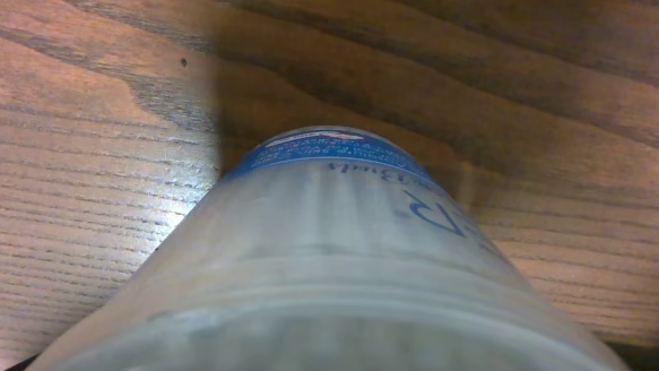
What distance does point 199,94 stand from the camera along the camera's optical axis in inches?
3.99

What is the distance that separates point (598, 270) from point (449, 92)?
8.0 cm

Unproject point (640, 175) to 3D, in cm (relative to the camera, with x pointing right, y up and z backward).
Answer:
(9.3, 0.3, -11.0)

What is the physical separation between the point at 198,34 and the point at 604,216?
132 mm

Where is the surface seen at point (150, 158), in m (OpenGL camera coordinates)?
(-0.053, 0.008, -0.107)

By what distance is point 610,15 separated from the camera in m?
0.096

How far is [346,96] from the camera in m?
0.102

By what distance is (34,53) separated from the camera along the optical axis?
0.097m

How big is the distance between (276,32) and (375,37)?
0.026 metres

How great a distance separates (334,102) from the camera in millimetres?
103

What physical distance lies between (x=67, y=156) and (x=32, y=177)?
14mm

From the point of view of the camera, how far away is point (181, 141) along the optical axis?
10.6cm

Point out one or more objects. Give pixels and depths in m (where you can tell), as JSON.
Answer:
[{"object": "wooden table", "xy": [79, 117], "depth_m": 0.103}, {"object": "frosted plastic container", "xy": [339, 277]}]

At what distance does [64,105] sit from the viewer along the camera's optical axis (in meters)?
0.102

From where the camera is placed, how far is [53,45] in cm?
9.7
